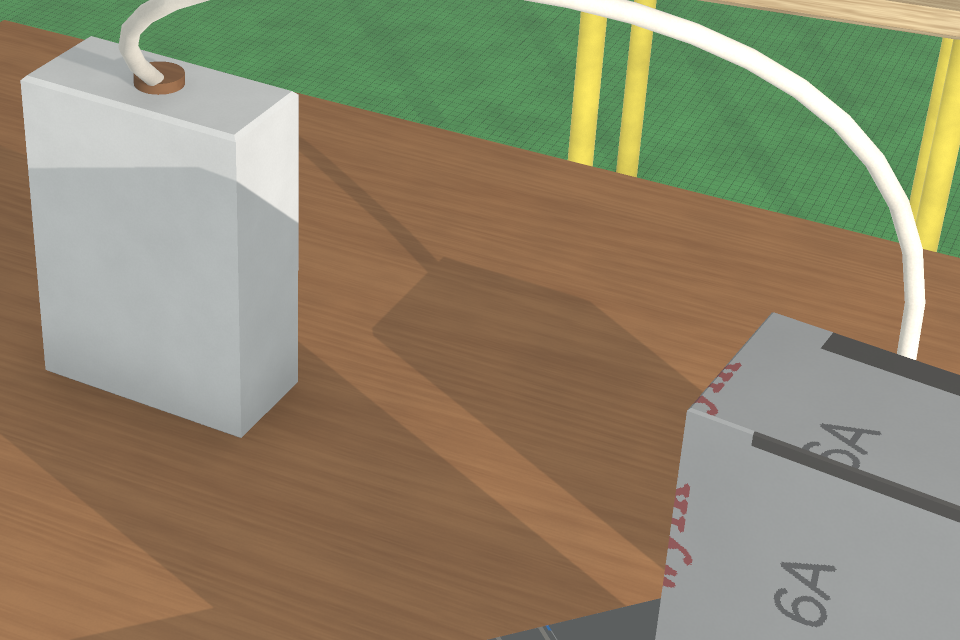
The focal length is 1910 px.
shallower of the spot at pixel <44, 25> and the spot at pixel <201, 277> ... the spot at pixel <201, 277>
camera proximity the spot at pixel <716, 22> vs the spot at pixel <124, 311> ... the spot at pixel <124, 311>
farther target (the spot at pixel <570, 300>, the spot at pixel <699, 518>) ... the spot at pixel <570, 300>
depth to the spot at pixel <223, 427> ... 85.7 centimetres
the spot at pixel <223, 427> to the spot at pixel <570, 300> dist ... 20.4 centimetres
